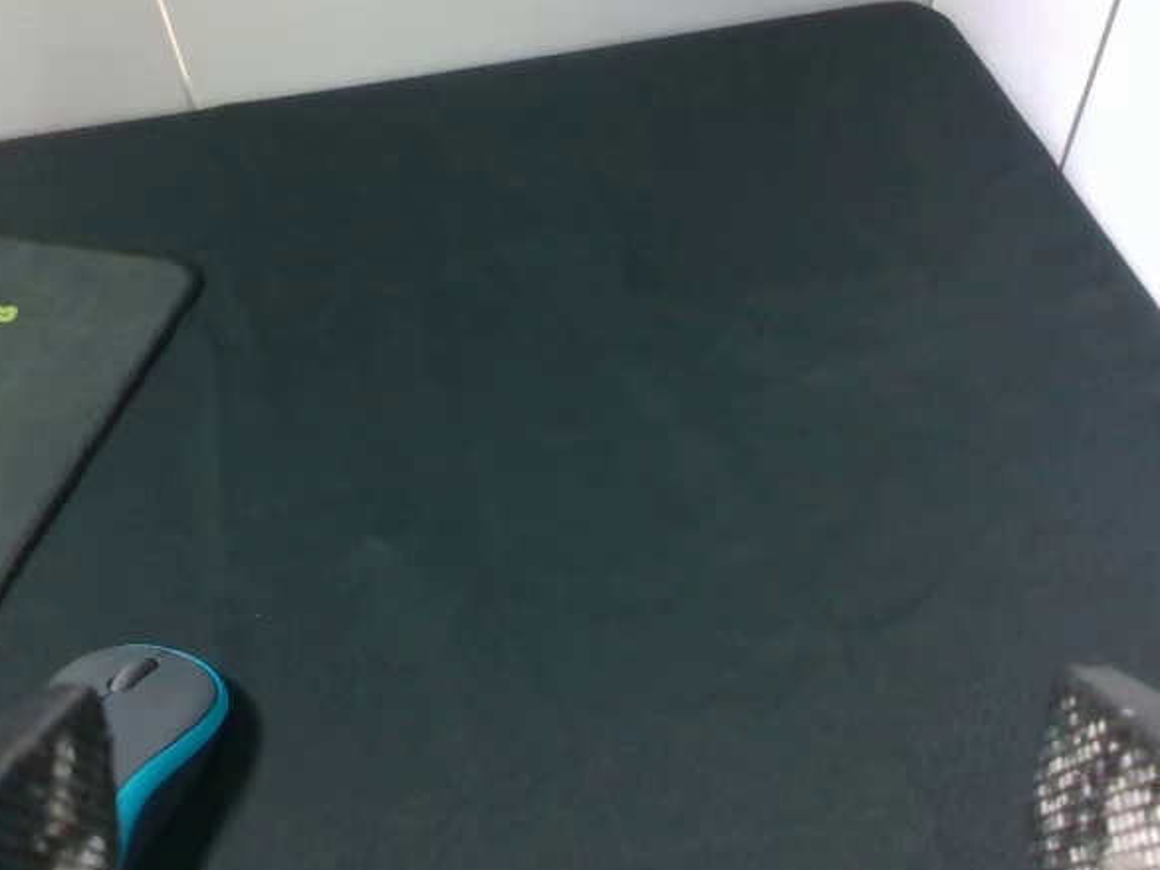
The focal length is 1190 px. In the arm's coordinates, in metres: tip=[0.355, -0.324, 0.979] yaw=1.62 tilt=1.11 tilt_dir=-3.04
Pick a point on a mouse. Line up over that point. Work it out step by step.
Mouse: pixel (157, 722)
Where the gripper would land: below the image
Error right in the image ≈ -0.139 m
Error up in the image ≈ 0.130 m
Image right, in the arm's axes = (cos(yaw), sin(yaw)) = (cos(1.62), sin(1.62)) = (-0.049, 0.999)
Image up, in the arm's axes = (-sin(yaw), cos(yaw)) = (-0.999, -0.049)
Move = error right × image right + error up × image up = -0.139 × (-0.049, 0.999) + 0.130 × (-0.999, -0.049) = (-0.123, -0.145) m
Target = tip + move = (0.355, -0.324) + (-0.123, -0.145) = (0.232, -0.469) m
Length of the move = √((-0.123)² + (-0.145)²) = 0.190 m
Lined up before the move (within 0.02 m)? 0.190 ≥ 0.02, so no
